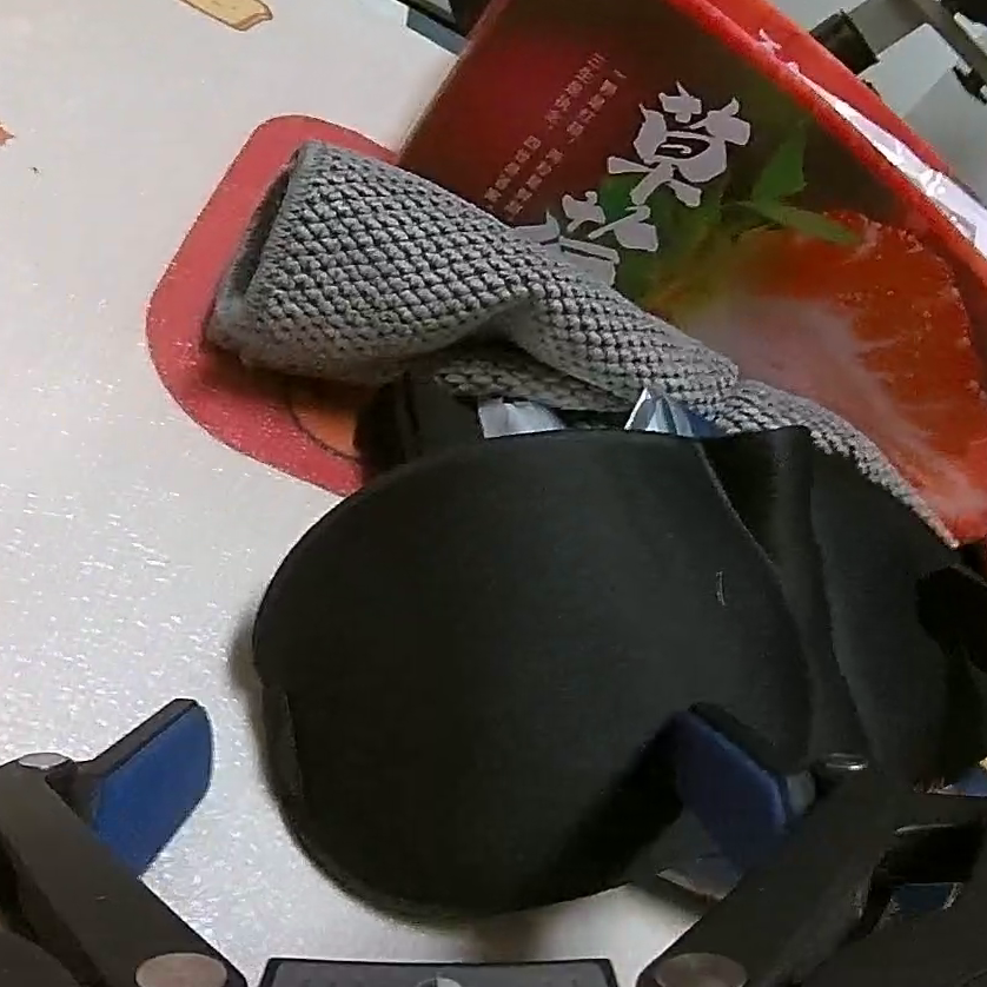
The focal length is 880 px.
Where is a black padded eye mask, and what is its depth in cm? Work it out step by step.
Location: (479, 642)
Edges: (544, 434), (673, 818)
Size in pixels = √((673 - 544)² + (818 - 434)²) = 405 px
True size ≈ 7.0 cm
Depth = focal length · true size / size in pixels = 880 · 7.0 / 405 = 15.2 cm
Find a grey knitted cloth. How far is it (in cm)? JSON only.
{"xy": [362, 270], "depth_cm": 19.1}
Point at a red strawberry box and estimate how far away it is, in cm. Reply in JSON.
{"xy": [630, 105], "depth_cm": 21.0}
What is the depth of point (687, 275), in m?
0.241
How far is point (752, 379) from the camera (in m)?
0.259
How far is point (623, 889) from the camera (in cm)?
18.7
